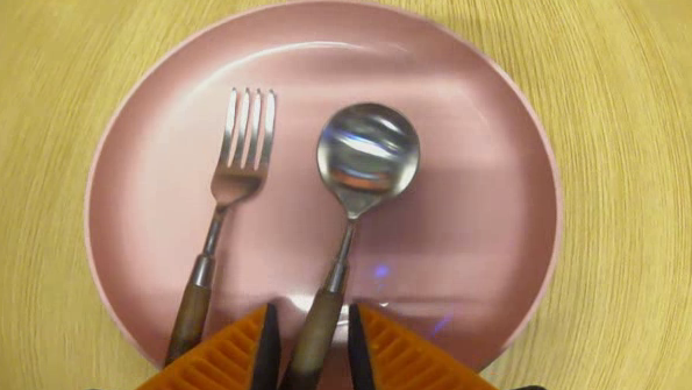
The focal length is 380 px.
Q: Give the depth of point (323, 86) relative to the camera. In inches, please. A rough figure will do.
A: 7 inches
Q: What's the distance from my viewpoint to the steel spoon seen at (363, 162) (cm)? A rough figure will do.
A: 16 centimetres
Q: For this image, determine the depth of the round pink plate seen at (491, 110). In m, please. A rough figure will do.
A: 0.17 metres
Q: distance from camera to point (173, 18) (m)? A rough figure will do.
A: 0.21 metres
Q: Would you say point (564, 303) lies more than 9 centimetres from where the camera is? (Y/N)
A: Y
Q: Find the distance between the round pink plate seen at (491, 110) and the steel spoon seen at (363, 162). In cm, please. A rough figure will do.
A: 7 centimetres
